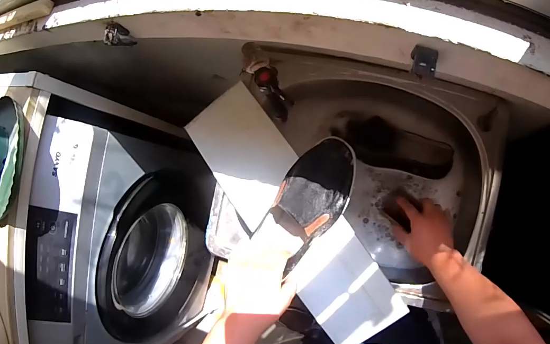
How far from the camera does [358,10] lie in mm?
234

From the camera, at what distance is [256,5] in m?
0.258

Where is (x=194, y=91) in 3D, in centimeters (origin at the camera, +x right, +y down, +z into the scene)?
(-21.5, -21.4, 83.0)

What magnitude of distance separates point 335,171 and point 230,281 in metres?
0.224

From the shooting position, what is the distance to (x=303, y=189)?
483 millimetres

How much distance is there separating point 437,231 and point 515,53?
1.211 feet

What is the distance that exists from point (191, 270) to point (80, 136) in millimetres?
573

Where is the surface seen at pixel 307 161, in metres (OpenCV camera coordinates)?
(0.049, -0.016, 0.494)

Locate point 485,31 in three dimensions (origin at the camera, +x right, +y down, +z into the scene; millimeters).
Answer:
(165, -118, 205)

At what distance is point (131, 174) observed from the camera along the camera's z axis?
65.4cm

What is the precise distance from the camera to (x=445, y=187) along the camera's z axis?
0.574 metres

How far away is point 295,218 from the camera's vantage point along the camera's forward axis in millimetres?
468

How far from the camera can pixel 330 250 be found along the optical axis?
51.0 cm

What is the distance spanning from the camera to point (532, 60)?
0.194 meters

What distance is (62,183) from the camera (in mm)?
503
